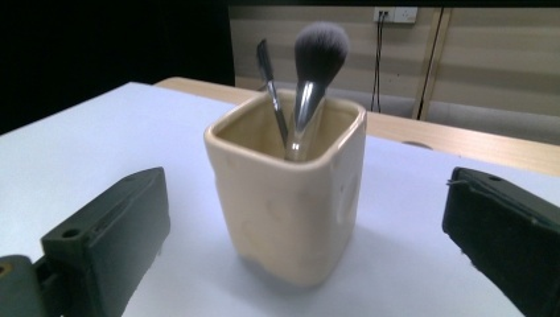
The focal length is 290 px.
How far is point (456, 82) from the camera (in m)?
1.23
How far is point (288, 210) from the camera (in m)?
0.15
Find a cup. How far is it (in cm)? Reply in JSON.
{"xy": [288, 201], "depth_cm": 14.9}
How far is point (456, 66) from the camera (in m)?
1.20
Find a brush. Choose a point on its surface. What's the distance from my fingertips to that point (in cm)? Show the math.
Where the fingertips would meet: at (302, 174), depth ≈ 11.2 cm
Brush: at (321, 41), depth ≈ 16.7 cm
Ahead = object depth − fingertip depth = 16.7 − 11.2 = 5.5 cm
Right of the fingertips ≈ 1.6 cm
Down from the fingertips ≈ -7.4 cm
Distance = √(ahead² + right² + down²) = √(5.5² + 1.6² + (-7.4)²) = 9.4 cm
